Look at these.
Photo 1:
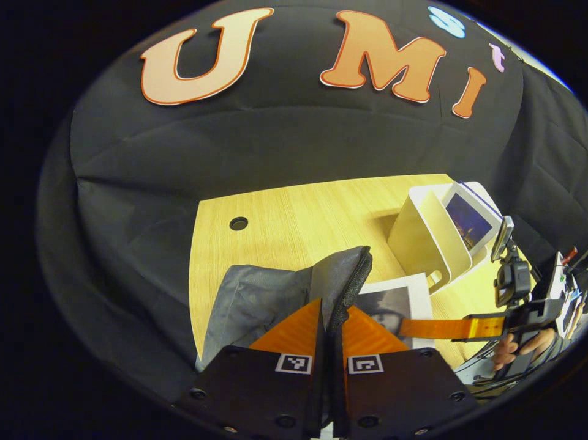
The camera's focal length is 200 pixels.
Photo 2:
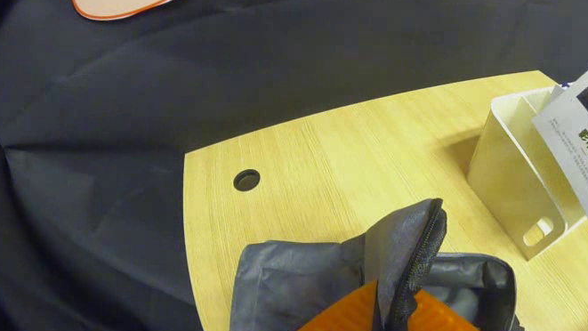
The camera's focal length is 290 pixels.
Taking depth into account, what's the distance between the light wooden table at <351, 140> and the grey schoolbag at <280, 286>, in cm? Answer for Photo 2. ~38 cm
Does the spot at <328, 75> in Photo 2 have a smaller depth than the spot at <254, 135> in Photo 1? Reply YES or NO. NO
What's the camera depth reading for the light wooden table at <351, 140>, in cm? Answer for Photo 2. ~62 cm
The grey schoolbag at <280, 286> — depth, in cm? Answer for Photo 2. ~38 cm
